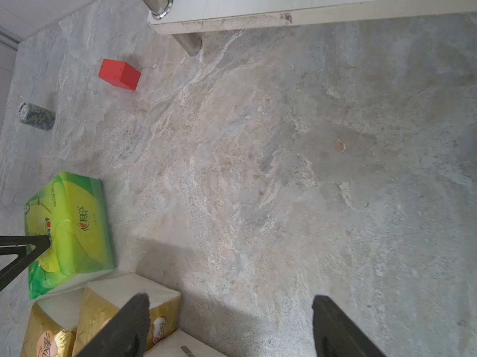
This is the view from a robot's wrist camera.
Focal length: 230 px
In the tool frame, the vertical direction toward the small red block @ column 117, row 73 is up.
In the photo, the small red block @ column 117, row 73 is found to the left of the gripper.
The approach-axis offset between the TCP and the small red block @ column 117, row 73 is 12.2in.
